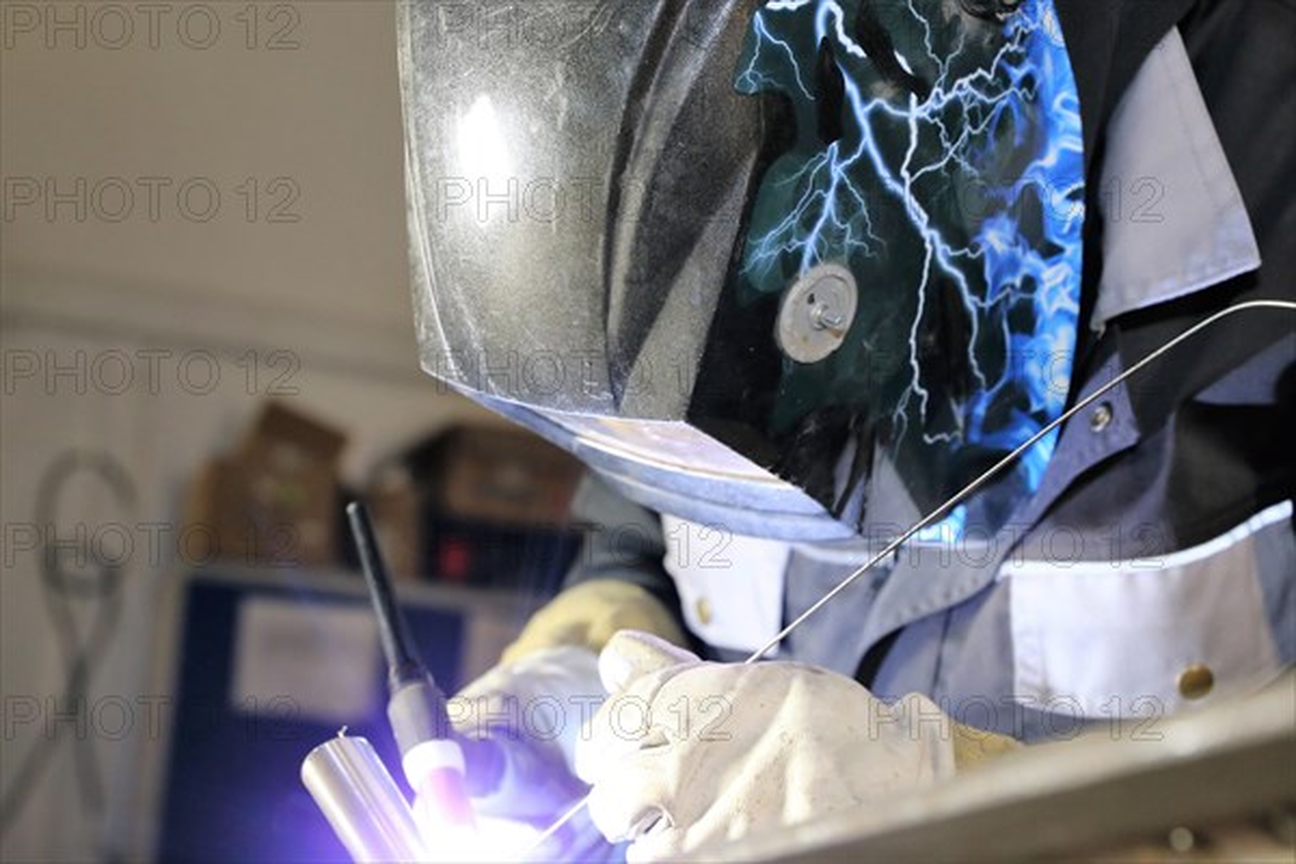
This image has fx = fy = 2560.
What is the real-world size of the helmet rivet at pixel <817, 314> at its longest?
4.2 centimeters.

